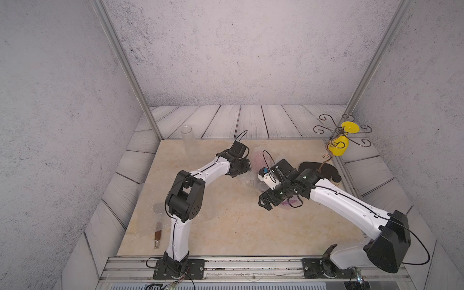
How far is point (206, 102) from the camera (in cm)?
106.9
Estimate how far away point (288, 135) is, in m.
1.266
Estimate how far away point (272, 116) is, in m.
1.144
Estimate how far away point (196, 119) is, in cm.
115.1
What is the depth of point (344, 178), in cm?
105.5
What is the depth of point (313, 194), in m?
0.525
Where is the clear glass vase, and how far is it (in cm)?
(188, 137), 102.4 cm
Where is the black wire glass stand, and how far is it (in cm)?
(339, 136), 84.2 cm
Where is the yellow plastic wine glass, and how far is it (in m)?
(338, 147), 0.747 m
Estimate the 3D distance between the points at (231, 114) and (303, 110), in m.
0.442
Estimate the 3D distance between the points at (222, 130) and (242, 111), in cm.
19.4
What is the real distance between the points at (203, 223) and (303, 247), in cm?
46.5
